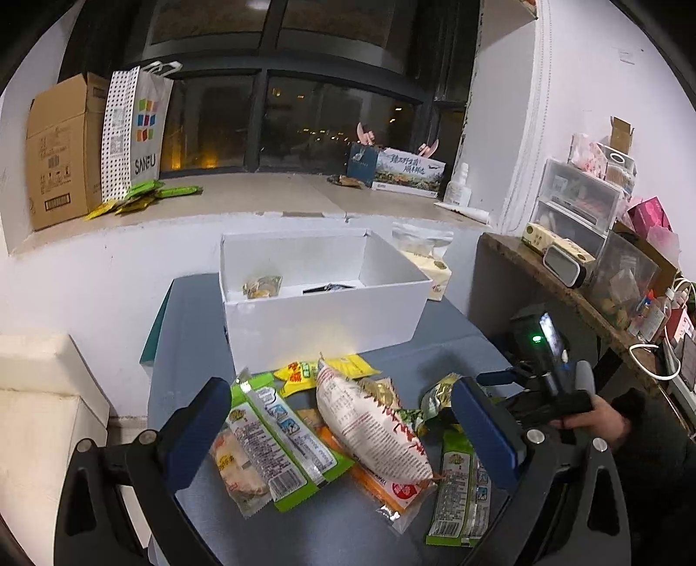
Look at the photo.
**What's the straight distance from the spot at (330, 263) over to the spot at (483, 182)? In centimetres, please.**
about 67.3 centimetres

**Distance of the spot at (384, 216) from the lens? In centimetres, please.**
about 60.6 centimetres

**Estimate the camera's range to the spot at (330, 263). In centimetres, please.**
about 52.7 centimetres

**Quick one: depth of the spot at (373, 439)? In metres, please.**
about 0.214 metres

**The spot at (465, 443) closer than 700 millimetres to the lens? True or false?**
true

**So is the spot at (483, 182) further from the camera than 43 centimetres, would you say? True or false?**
true

